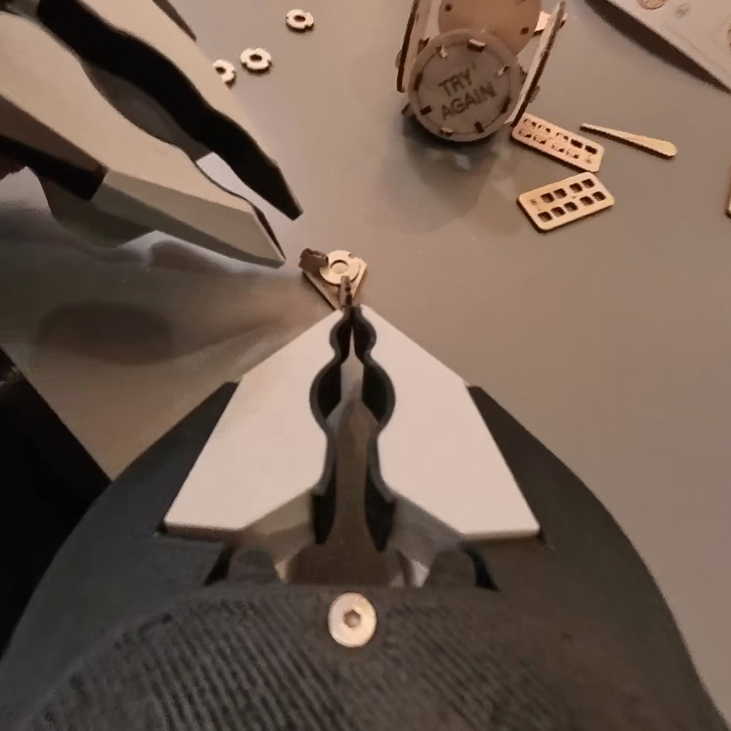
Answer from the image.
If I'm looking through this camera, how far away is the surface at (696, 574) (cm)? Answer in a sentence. It's roughly 16.4 cm from the lens.
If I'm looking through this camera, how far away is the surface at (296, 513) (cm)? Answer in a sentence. It's roughly 6.9 cm from the lens.
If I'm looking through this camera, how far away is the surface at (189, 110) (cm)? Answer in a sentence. It's roughly 13.0 cm from the lens.
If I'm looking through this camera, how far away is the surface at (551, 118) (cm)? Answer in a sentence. It's roughly 24.2 cm from the lens.
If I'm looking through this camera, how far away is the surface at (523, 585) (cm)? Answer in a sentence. It's roughly 6.0 cm from the lens.
